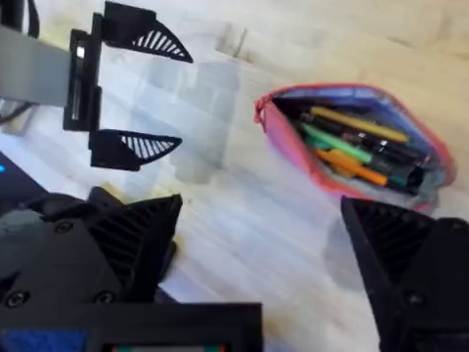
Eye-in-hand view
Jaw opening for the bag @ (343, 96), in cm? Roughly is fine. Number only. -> 11
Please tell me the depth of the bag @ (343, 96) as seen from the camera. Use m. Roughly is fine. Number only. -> 0.37
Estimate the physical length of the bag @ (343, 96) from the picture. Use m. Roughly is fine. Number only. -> 0.18
